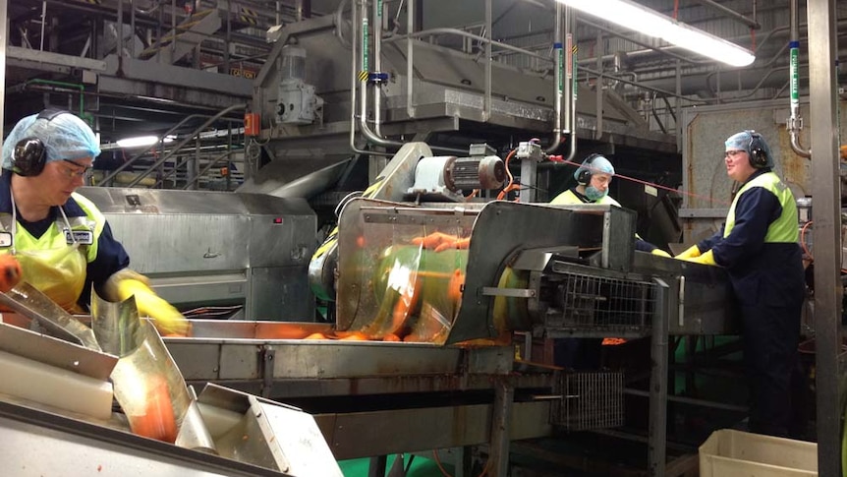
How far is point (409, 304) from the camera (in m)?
3.06
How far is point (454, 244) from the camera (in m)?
2.95
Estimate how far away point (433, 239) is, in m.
3.03
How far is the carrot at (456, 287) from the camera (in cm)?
288.2
